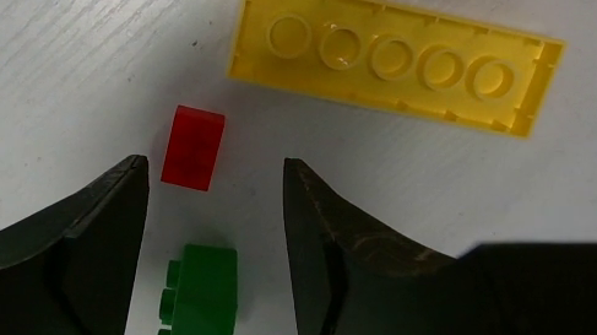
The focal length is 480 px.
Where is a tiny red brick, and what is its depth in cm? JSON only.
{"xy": [195, 138], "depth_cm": 15.3}
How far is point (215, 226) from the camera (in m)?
0.17
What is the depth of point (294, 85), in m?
0.15
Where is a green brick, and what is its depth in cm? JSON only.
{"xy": [197, 309], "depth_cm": 14.6}
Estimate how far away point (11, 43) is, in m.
0.15
